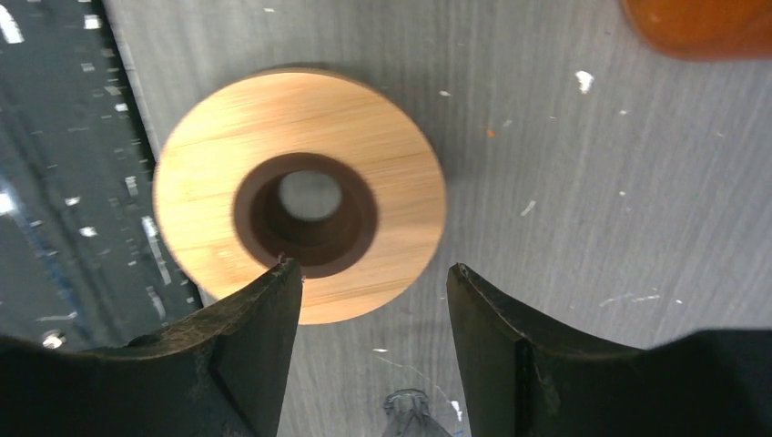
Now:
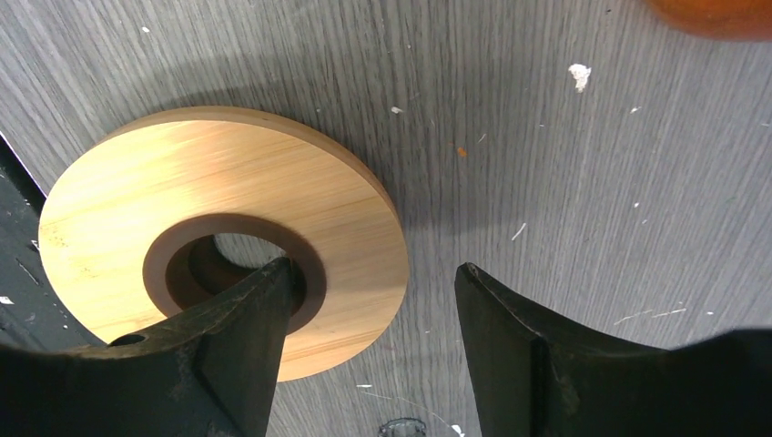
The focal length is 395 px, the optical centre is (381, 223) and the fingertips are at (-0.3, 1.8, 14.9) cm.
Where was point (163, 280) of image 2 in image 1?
[247, 209]
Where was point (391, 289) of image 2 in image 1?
[427, 237]
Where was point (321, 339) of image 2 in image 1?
[361, 282]
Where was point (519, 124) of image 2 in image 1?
[536, 114]
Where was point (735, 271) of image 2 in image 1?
[698, 263]
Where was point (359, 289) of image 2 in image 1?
[402, 235]
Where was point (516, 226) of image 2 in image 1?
[526, 203]
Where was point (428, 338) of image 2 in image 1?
[442, 304]
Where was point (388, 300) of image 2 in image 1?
[423, 249]
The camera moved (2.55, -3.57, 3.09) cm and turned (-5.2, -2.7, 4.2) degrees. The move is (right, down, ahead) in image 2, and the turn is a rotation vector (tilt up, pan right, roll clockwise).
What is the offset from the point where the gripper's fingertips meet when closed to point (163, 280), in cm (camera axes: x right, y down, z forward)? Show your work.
Same point in image 1: (247, 209)
Lens distortion: small
With the camera's turn undone = (247, 209) rotated by (5.2, 2.7, -4.2) degrees = (265, 183)
Parallax in x = 265 - 163 = 102 px
Pixels from centre = 265 - 381 = -116 px
Depth = (focal length · move right - pixels from centre · move ahead) / parallax = (395 · 2.55 - (-116) · 3.09) / 102 = (1007.25 - (-358.44)) / 102 = 1365.69 / 102 = 13.4 cm
Right of the camera = (x - centre x) · depth / focal length = (163 - 381) · 13.4 / 395 = -7.4 cm
Down from the camera = (y - centre y) · depth / focal length = (280 - 223) · 13.4 / 395 = 1.9 cm
Offset = (right, down, depth) - fingertips = (-7.4, 1.9, 13.4) - (-0.3, 1.8, 14.9) = (-7.1, 0.1, -1.5) cm
Is that point where the fingertips would close? no
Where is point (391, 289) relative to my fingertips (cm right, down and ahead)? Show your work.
Same point in image 1: (427, 237)
Lens distortion: small
With the camera's turn undone = (427, 237) rotated by (5.2, 2.7, -4.2) degrees = (446, 197)
Parallax in y = 197 - 289 = -92 px
Pixels from centre = 197 - 223 = -26 px
Depth = (focal length · move down - pixels from centre · move ahead) / parallax = (395 · (-3.57) - (-26) · 3.09) / (-92) = (-1410.15 - (-80.34)) / (-92) = -1329.81 / (-92) = 14.5 cm
Right of the camera = (x - centre x) · depth / focal length = (391 - 381) · 14.5 / 395 = 0.4 cm
Down from the camera = (y - centre y) · depth / focal length = (289 - 223) · 14.5 / 395 = 2.4 cm
Offset = (right, down, depth) - fingertips = (0.4, 2.4, 14.5) - (-0.3, 1.8, 14.9) = (0.7, 0.6, -0.4) cm
Is that point where the fingertips would close? yes
